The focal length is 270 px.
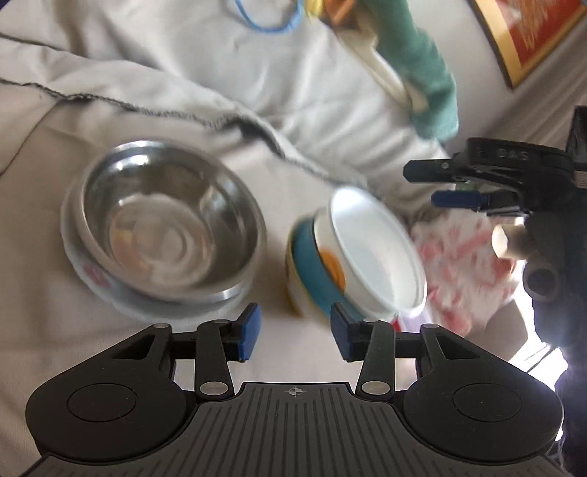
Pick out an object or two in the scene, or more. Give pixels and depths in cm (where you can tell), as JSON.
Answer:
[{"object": "white dish", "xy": [92, 272], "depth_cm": 14.4}, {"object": "grey bed sheet", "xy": [44, 286]}]

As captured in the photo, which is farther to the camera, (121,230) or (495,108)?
(495,108)

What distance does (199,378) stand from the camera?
0.210 ft

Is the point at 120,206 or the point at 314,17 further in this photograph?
the point at 314,17

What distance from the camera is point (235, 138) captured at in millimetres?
437

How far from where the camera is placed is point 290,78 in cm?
47.7

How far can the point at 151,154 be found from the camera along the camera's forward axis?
0.226 metres

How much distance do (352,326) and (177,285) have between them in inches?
6.76

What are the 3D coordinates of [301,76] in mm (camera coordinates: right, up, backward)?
(14, 332, -480)

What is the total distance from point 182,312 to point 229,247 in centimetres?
9.4

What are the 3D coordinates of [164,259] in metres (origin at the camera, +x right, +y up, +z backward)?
(-0.117, -0.016, -0.227)

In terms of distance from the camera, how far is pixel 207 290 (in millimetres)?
184

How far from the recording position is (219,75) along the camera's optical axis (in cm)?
43.6

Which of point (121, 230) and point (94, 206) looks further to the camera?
point (121, 230)

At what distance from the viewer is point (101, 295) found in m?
0.148

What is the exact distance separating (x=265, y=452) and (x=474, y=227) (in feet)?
2.968

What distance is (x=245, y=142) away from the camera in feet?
1.461

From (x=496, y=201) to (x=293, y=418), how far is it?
0.805 feet
